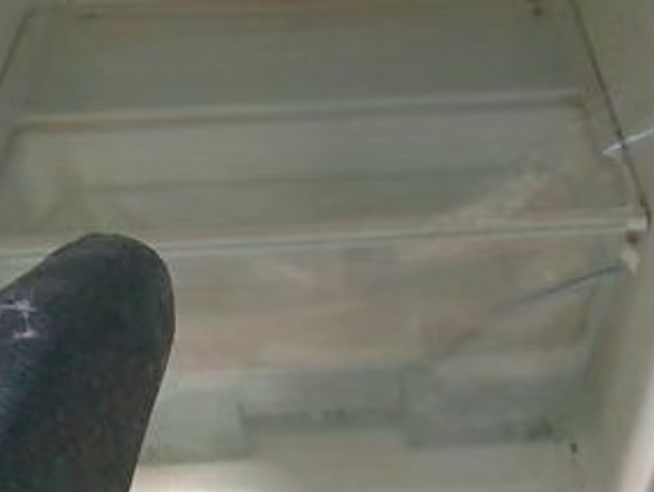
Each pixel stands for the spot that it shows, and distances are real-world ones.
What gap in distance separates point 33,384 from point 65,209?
55.8cm

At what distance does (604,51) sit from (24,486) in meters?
0.530

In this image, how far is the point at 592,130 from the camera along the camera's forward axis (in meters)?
0.550

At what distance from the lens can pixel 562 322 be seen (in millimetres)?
552

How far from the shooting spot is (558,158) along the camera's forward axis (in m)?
0.543

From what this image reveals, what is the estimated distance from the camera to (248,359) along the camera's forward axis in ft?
1.908

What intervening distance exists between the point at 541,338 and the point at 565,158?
0.366 feet

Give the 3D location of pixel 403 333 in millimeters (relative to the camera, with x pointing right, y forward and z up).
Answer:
(47, 562, -53)

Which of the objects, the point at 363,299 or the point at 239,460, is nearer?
the point at 363,299

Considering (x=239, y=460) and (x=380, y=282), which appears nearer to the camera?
(x=380, y=282)

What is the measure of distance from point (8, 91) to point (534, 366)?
0.369 metres

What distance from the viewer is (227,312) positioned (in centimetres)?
54.6

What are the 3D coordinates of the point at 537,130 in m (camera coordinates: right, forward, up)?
(0.133, 0.581, 0.073)

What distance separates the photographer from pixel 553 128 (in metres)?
0.579

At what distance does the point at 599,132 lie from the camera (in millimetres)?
544

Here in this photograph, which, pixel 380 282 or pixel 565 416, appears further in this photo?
pixel 565 416

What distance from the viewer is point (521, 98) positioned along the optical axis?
1.920 feet

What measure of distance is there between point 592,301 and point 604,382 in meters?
0.074

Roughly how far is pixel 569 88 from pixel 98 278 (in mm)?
537

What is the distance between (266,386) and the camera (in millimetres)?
603

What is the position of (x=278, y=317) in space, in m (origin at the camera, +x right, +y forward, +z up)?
(-0.027, 0.551, -0.042)
